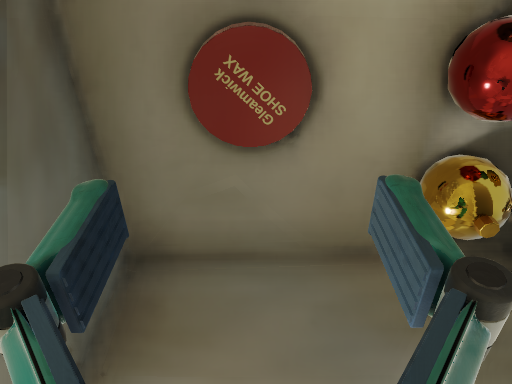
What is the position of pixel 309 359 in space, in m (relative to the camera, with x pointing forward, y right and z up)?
(0.238, 0.033, -0.103)

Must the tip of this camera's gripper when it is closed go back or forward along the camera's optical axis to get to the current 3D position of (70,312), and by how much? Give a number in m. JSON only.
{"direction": "back", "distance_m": 0.032}

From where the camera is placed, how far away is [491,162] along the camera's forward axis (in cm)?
24.6

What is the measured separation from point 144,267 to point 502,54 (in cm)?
27.2

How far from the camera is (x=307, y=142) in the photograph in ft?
0.85

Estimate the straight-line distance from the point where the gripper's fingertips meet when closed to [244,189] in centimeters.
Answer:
14.5

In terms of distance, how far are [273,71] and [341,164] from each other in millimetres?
90

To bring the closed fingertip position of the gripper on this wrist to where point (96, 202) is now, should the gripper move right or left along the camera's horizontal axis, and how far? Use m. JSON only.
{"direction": "left", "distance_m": 0.047}

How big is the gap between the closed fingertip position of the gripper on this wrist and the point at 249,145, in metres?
0.11

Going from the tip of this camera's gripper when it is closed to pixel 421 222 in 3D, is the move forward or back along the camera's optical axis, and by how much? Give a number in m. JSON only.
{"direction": "back", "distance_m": 0.027}

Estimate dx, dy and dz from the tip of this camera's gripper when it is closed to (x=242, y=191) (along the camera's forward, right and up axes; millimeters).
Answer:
(145, -7, 7)

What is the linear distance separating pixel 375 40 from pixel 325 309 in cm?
17.6

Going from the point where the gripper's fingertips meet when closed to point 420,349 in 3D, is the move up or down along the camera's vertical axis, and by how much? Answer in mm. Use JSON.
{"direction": "down", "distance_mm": 25}

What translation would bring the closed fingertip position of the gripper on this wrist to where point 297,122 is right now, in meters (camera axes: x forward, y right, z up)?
(0.093, 0.027, 0.047)

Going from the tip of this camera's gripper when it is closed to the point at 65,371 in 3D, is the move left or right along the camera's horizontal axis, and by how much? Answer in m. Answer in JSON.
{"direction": "left", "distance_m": 0.034}

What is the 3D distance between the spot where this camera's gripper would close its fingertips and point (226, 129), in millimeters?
105

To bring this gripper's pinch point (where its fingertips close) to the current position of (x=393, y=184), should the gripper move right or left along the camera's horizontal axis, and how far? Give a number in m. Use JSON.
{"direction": "right", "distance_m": 0.047}

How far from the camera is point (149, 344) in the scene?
0.25 meters

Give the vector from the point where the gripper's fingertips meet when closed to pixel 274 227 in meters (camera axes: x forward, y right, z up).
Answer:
(0.164, 0.017, -0.021)

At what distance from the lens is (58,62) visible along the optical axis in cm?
21.7
